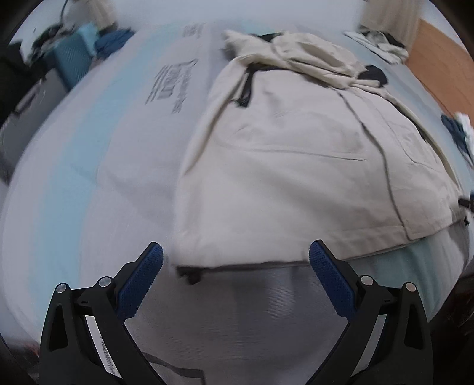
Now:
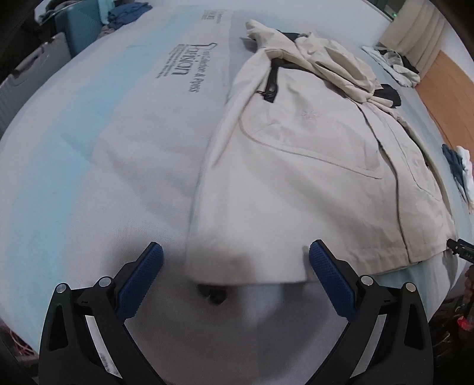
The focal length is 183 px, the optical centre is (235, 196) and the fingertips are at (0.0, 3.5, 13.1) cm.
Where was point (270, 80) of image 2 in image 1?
[246, 86]
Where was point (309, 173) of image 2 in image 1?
[281, 166]
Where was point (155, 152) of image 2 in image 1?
[148, 169]
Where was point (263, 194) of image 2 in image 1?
[235, 192]
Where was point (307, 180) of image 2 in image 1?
[278, 173]
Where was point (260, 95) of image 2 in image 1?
[234, 103]
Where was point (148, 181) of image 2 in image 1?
[143, 194]
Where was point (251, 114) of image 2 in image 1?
[224, 123]
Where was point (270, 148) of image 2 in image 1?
[241, 151]
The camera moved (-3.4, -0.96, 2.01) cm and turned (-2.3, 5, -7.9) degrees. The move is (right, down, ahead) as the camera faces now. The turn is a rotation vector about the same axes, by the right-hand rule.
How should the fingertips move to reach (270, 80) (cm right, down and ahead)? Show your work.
In image 1: (246, 86)
Lens distortion: too large to triangulate
Depth by eye ≈ 23.4 cm
Right of the camera ≈ 5.3 cm
Down from the camera ≈ -17.6 cm
From the fingertips = (right, down, depth) - fingertips = (5.3, -17.6, 23.4) - (0.0, 3.5, 13.1) = (5.3, -21.1, 10.3) cm
Between the fingers? no
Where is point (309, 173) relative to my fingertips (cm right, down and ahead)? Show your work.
In image 1: (281, 166)
Lens distortion: too large to triangulate
Depth by eye ≈ 15.8 cm
Right of the camera ≈ 6.9 cm
Down from the camera ≈ -2.1 cm
From the fingertips = (right, down, depth) - fingertips = (6.9, -2.1, 15.8) - (0.0, 3.5, 13.1) = (6.9, -5.6, 2.7) cm
Between the fingers? no
